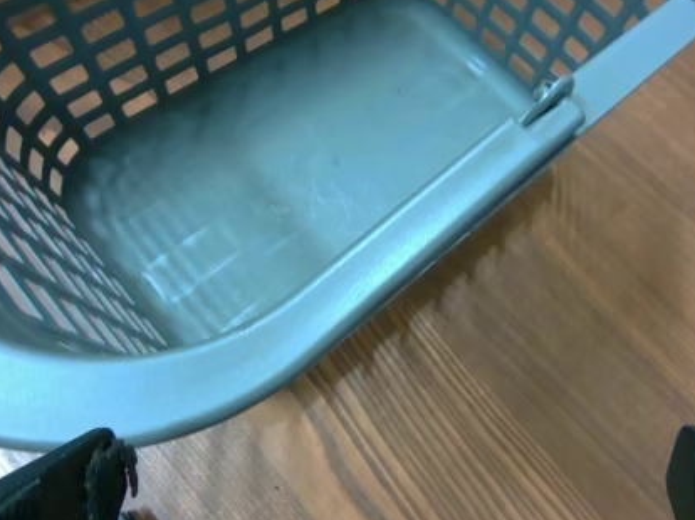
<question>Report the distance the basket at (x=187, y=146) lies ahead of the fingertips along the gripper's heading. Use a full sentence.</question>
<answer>In the pointing direction, the distance still to close between the jaws and the basket at (x=187, y=146) is 34.9 centimetres.</answer>
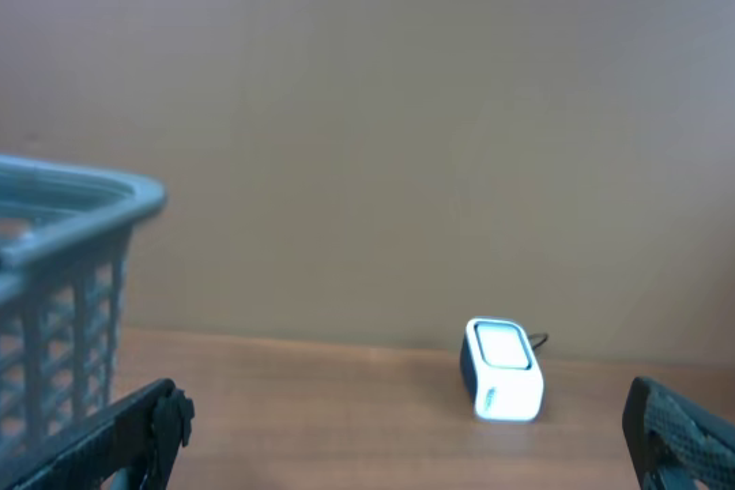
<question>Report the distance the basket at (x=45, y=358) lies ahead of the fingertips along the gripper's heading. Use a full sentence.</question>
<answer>In the pointing direction, the distance still to close between the jaws and the basket at (x=45, y=358) is 9.9 centimetres.</answer>
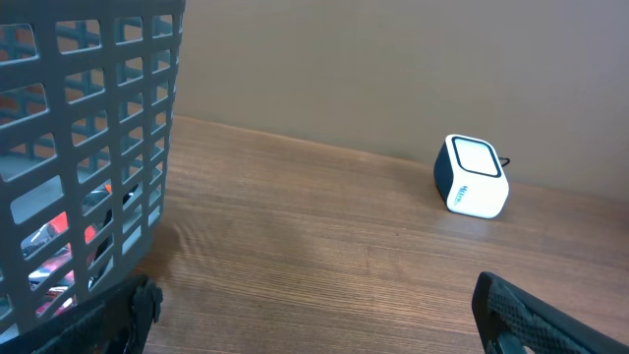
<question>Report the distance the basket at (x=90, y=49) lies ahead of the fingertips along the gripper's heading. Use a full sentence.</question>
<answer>In the pointing direction, the distance still to close between the jaws and the basket at (x=90, y=49) is 9.3 centimetres.</answer>
